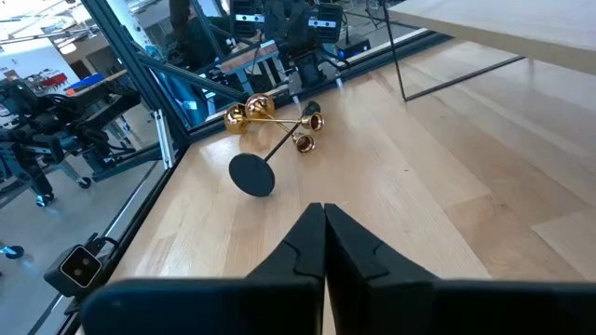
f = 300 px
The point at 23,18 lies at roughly 315.7 cm from the camera.
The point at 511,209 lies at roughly 25.4 cm from the camera.
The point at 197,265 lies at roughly 35.7 cm from the camera.
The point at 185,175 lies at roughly 60.7 cm from the camera.
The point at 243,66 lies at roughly 186.8 cm from the camera.
